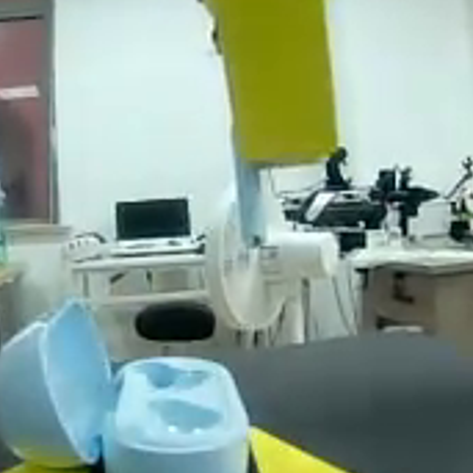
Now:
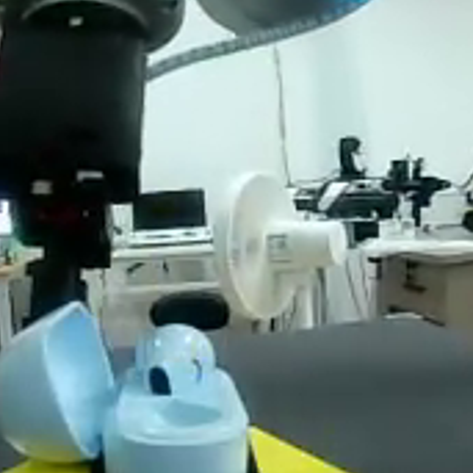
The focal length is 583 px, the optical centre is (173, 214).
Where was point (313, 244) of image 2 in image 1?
[304, 255]
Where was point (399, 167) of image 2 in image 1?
[387, 177]
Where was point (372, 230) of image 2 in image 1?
[358, 241]
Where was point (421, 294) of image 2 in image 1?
[410, 304]
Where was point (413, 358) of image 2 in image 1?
[420, 369]
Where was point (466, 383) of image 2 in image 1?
out of view
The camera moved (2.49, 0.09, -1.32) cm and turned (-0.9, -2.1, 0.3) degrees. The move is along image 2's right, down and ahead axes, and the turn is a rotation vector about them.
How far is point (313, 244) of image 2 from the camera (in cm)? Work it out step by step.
Same point in image 1: (304, 255)
Lens distortion: small
With the camera's turn undone = (304, 255) rotated by (0.9, 2.1, -0.3) degrees = (327, 245)
Parallax in x = 327 − 313 = 14 px
Pixels from centre = 327 − 173 = 154 px
Depth = (focal length × move right − pixels from centre × move ahead) / parallax = (583 × 2.49 − 154 × (-1.32)) / 14 = (1451.67 − (-203.28)) / 14 = 1654.95 / 14 = 118.2 cm
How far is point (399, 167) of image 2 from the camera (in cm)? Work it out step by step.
Same point in image 1: (387, 177)
Lens distortion: too large to triangulate
Depth by eye ≈ 185.2 cm
